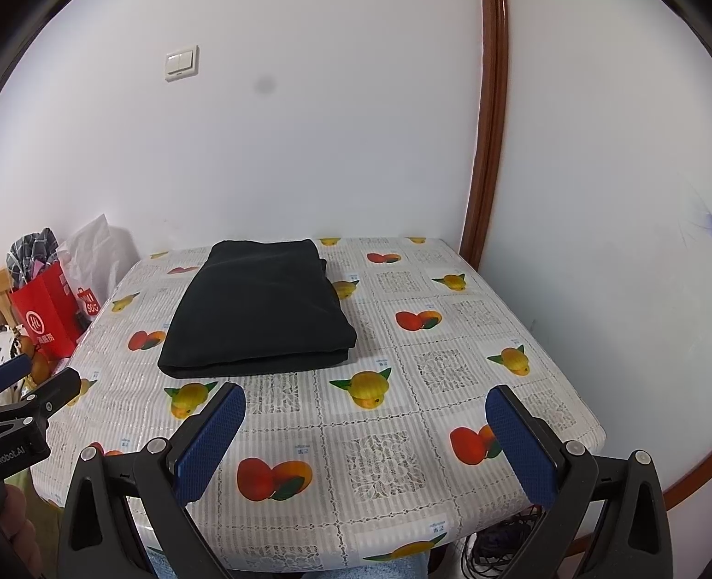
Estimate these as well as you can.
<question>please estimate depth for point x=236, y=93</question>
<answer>The range from the camera to point x=236, y=93 is 523 mm.</answer>
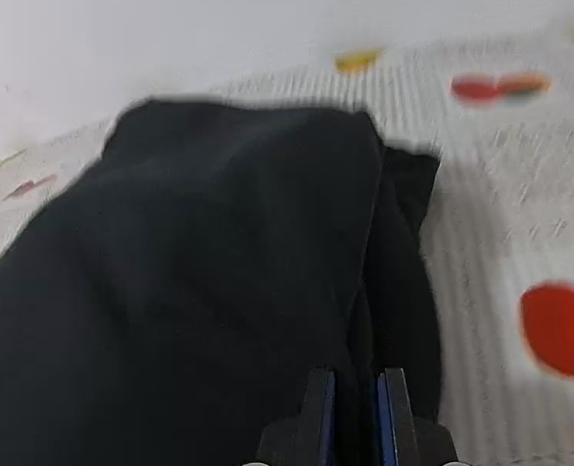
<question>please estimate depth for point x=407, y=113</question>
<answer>The range from the camera to point x=407, y=113 is 349 mm.</answer>
